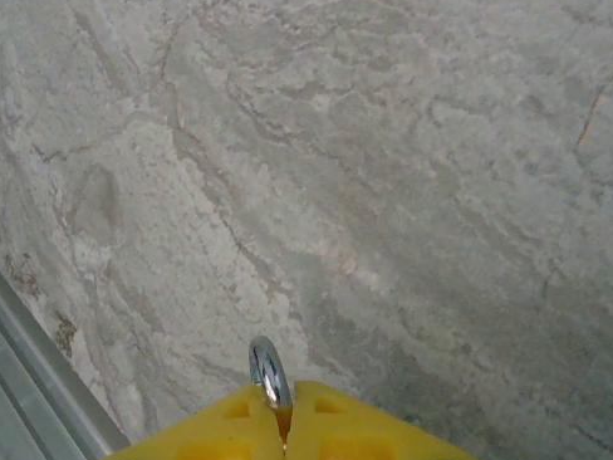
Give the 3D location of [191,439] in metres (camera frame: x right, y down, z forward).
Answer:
(-0.017, 0.031, 0.072)

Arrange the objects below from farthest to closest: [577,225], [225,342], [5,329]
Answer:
[5,329], [225,342], [577,225]

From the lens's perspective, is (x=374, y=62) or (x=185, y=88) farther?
(x=185, y=88)

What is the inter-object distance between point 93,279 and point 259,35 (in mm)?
113

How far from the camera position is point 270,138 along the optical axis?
0.399 ft

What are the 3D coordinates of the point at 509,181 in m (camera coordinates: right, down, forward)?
(0.036, -0.009, 0.089)

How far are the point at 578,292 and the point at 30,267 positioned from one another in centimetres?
21.3

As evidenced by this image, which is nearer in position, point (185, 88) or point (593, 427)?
point (593, 427)

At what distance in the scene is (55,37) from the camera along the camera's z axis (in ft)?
0.60

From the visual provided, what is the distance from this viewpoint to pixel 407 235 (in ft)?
0.33

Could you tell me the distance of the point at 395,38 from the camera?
0.10 metres

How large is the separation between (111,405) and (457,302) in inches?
5.61

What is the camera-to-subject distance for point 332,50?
0.357ft

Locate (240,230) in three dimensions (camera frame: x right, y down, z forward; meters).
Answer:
(-0.018, 0.000, 0.131)

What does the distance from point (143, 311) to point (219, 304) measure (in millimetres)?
38

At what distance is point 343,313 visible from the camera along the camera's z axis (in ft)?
0.37

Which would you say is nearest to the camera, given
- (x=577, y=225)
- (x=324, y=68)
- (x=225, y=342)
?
(x=577, y=225)

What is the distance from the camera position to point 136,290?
163mm

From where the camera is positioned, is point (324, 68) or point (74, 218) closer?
point (324, 68)

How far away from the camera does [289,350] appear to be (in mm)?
124

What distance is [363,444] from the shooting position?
0.07 m

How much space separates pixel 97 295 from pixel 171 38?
0.320 ft

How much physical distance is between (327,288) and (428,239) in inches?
1.10
